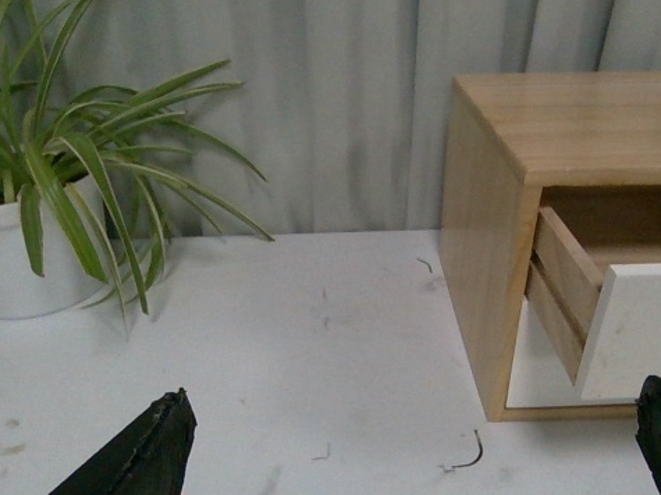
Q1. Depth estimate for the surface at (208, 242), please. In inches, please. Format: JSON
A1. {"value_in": 27.3}

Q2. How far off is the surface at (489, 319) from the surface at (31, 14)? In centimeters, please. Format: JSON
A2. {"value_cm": 52.4}

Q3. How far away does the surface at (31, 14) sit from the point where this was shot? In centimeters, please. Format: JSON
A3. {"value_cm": 56.2}

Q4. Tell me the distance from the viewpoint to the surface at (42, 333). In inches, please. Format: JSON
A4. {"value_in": 21.4}

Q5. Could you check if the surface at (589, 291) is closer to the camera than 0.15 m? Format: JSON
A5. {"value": false}

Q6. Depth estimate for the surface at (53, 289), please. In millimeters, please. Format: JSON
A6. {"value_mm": 552}

